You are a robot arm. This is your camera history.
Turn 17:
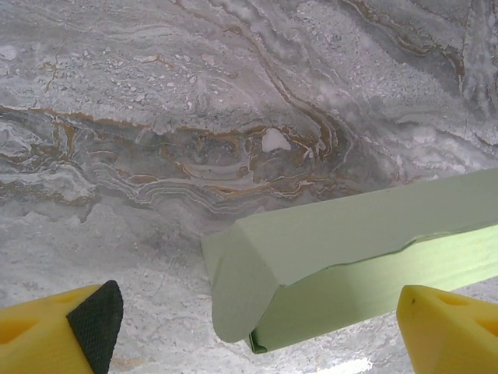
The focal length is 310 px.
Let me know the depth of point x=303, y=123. ~23.0 centimeters
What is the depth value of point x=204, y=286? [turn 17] ~19.1 centimeters
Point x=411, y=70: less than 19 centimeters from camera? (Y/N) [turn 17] N
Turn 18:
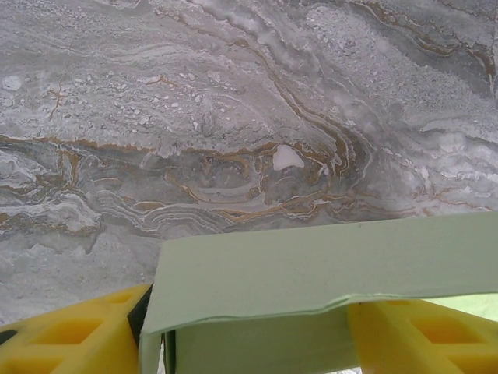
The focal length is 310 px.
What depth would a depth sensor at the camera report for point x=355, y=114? ~22.4 centimeters
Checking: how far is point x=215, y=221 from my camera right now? ~19.1 centimeters
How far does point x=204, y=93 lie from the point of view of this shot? ~20.8 centimeters
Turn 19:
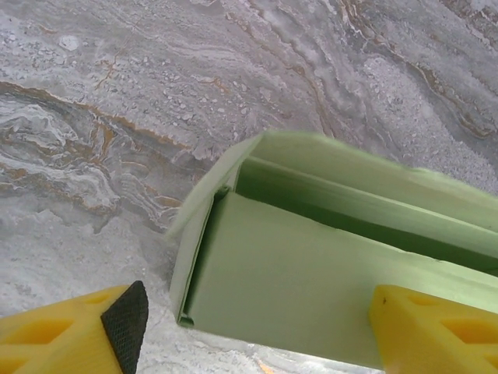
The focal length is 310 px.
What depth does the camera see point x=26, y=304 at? ~15.4 centimeters
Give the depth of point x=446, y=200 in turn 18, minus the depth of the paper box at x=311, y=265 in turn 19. 12.9 centimeters
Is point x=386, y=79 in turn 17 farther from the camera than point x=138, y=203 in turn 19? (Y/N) Y
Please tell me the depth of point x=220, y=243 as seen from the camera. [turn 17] ~19.1 centimeters
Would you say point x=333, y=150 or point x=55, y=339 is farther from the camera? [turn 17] point x=333, y=150
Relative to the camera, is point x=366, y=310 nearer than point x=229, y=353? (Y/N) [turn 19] Y
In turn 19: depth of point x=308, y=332 ~8.8 centimeters
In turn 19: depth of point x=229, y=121 ~20.1 centimeters
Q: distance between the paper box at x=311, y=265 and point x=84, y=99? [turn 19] ~16.6 centimeters
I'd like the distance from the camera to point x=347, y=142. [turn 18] ~21.8 centimeters
